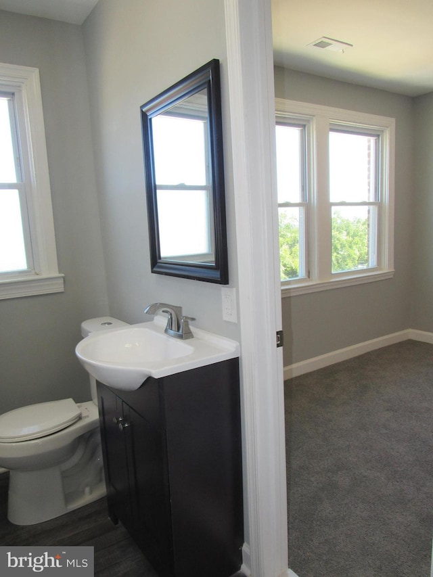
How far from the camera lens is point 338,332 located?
3883 mm

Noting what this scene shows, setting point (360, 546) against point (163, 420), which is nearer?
point (163, 420)

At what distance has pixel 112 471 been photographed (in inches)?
74.6

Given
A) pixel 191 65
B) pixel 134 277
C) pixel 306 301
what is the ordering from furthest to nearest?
pixel 306 301 > pixel 134 277 > pixel 191 65

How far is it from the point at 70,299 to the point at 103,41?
148 centimetres

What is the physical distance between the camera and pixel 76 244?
258 centimetres

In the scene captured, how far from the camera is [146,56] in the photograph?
6.07 feet

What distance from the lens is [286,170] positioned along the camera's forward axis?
11.4 feet

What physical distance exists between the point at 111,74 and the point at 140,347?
4.79 feet

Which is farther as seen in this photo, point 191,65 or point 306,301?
point 306,301

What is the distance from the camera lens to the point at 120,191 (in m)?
2.29

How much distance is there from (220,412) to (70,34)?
2.34 metres

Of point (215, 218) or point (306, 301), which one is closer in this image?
point (215, 218)

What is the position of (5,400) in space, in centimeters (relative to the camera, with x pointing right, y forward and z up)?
(-124, 243, -66)

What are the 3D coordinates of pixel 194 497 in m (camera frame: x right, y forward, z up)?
(-0.08, 1.46, -0.74)

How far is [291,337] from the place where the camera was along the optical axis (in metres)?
3.54

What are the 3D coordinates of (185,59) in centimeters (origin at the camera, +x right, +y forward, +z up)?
(-12, 159, 88)

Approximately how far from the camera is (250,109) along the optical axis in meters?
1.33

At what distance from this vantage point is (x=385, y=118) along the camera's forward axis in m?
4.01

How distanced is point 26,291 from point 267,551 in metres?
1.85

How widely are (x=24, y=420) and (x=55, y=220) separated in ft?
3.82

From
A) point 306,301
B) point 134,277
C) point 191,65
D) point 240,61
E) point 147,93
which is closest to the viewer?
point 240,61

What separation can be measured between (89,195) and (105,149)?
13.2 inches
